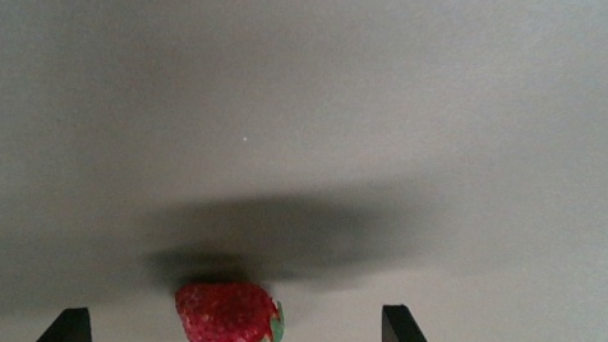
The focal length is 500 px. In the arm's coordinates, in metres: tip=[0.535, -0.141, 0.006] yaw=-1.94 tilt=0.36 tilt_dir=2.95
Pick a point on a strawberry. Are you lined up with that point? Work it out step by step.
Strawberry: pixel (231, 319)
Going straight down, the gripper lands at: (237, 315)
Offset right in the picture ≈ -0.002 m
Offset up in the picture ≈ 0.005 m
Picture right, in the arm's axes = (cos(yaw), sin(yaw)) = (cos(-1.94), sin(-1.94)) = (-0.361, -0.933)
Picture up, in the arm's axes = (-sin(yaw), cos(yaw)) = (0.933, -0.361)
Move = offset right × picture right + offset up × picture up = -0.002 × (-0.361, -0.933) + 0.005 × (0.933, -0.361) = (0.005, 0.000) m
Goal = tip + move = (0.535, -0.141) + (0.005, 0.000) = (0.540, -0.141) m
Distance to move = √(0.005² + 0.000²) = 0.005 m
Lined up (within 0.02 m)? 0.005 < 0.02, so yes
